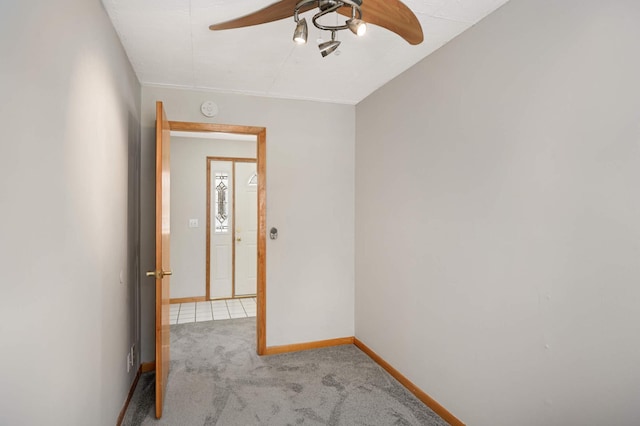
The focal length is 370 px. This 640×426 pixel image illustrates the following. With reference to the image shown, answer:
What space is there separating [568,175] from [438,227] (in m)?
0.97

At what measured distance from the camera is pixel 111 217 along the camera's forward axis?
2.19 m

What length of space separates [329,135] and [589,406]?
2.90 m

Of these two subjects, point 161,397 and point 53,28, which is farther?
point 161,397

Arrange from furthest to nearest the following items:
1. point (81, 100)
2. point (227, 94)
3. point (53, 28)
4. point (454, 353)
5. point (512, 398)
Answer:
point (227, 94), point (454, 353), point (512, 398), point (81, 100), point (53, 28)

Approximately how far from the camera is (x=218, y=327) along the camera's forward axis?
4328 millimetres

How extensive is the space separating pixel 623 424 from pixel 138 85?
3.68m

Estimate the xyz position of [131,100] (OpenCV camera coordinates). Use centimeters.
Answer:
(-142, -85, 280)

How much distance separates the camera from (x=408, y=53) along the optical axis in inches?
102

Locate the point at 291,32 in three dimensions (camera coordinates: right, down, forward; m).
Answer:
(-0.18, -1.12, 2.31)

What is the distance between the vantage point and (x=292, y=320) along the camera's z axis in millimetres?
3637

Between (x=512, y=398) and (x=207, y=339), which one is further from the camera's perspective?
(x=207, y=339)

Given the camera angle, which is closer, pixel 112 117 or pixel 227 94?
pixel 112 117

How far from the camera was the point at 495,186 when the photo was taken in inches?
81.0

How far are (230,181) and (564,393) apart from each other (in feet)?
16.1

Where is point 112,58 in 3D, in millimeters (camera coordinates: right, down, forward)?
(-1225, -912, 2193)

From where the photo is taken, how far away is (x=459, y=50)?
2326 mm

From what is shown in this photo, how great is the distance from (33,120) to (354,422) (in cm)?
239

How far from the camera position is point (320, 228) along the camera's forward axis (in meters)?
3.72

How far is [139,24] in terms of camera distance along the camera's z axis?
2188mm

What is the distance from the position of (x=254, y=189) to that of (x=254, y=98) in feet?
8.08

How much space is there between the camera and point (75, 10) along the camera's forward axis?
5.04 ft

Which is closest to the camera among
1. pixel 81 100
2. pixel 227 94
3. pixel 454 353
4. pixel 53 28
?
pixel 53 28
